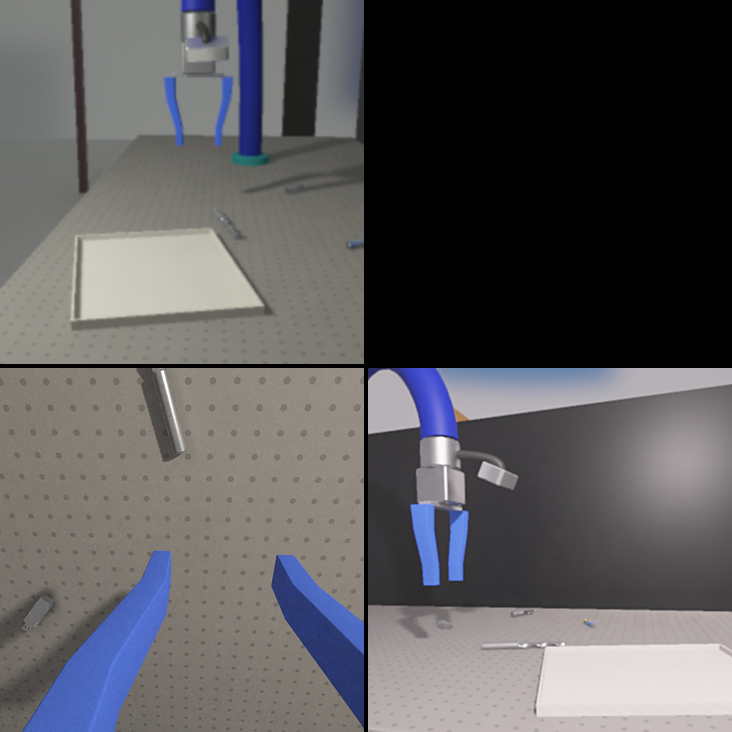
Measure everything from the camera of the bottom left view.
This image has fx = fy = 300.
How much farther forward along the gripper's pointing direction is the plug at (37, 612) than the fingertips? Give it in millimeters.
101
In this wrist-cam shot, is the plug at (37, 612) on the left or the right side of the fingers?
left
